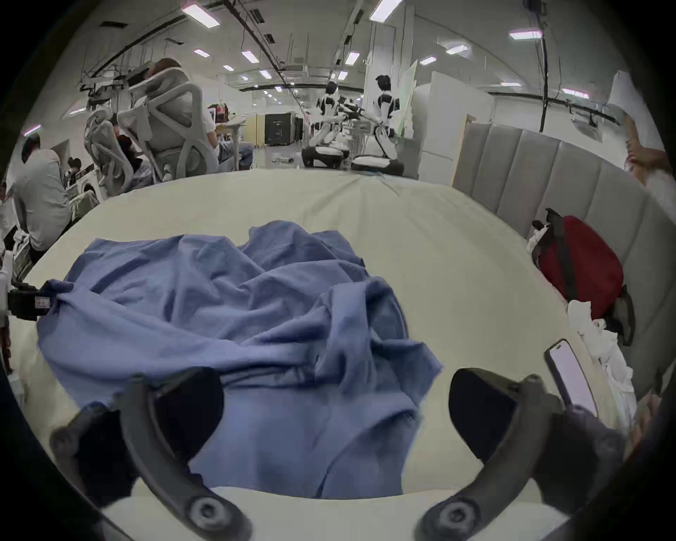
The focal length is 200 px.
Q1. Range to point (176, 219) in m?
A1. Close to 0.341 metres.

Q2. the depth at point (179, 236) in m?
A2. Depth: 0.251 metres.

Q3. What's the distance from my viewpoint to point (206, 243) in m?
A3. It's roughly 0.226 metres from the lens.

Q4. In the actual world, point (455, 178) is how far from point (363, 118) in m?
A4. roughly 1.994 metres

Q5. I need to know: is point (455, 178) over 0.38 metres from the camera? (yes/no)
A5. Yes.

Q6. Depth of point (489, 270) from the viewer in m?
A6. Point (489, 270) sits about 0.291 metres away.

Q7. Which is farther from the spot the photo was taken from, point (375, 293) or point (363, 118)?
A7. Point (363, 118).

